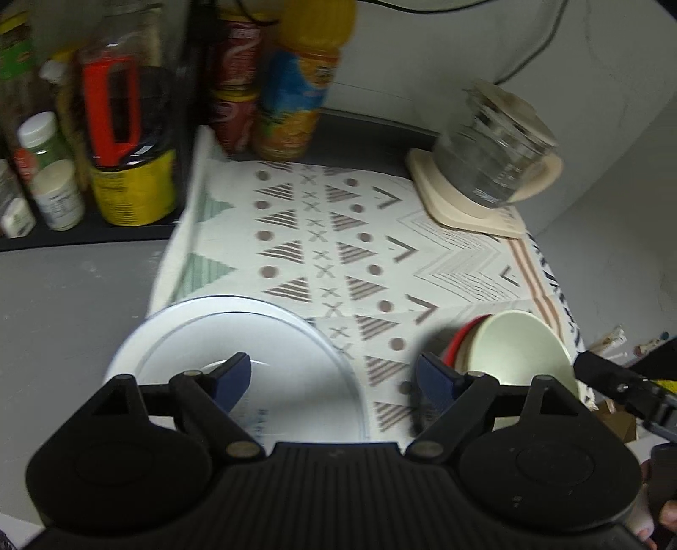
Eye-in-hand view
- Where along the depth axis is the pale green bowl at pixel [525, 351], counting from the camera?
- 28.0 cm
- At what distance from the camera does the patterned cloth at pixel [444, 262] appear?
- 41.1 cm
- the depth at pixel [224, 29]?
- 23.9 cm
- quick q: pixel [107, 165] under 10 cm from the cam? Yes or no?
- no
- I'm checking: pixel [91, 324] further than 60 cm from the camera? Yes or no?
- no
